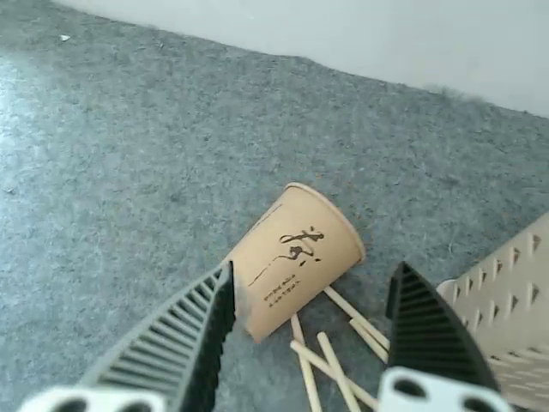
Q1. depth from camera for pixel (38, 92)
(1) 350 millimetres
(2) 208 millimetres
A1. (1)

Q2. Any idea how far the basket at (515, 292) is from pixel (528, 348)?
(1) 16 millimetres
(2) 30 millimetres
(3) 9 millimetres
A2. (2)

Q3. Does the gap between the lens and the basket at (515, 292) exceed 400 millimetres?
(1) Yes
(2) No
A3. (2)

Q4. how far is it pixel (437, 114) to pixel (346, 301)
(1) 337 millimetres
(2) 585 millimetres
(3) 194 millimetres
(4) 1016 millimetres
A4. (3)

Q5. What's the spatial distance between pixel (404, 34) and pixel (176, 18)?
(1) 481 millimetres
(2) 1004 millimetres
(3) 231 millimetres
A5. (3)

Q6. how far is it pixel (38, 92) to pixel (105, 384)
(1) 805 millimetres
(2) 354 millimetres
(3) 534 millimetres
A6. (2)

